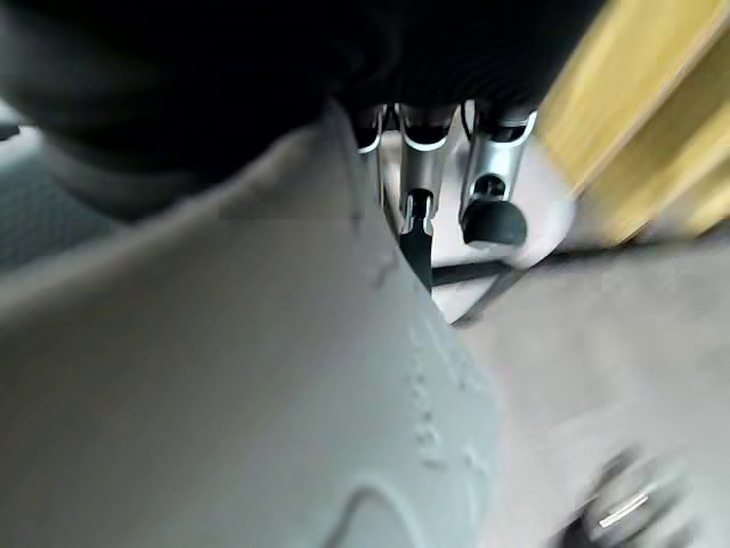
how far away is the point at (514, 156) from the camera in this shot About 4.1 inches
Kindly provide the distance between the point at (514, 156) and the point at (694, 405). About 30.3 inches
Taking depth into account, what's the distance between the point at (326, 472) and the point at (667, 458)? About 34.3 inches
Depth estimate for the point at (307, 236), please. About 2.5 inches
How far off is the point at (667, 458) from whoever took this picture? About 25.3 inches
